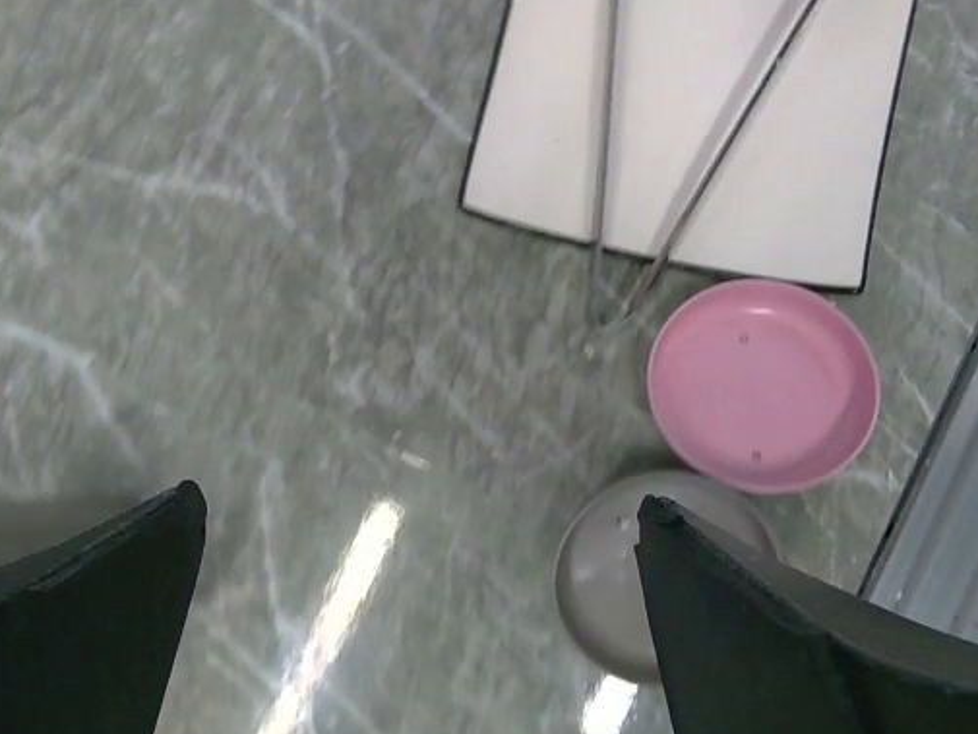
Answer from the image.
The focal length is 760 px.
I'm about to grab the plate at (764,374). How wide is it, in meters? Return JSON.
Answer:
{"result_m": 0.112}
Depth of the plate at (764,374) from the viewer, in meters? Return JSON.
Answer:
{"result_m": 0.400}
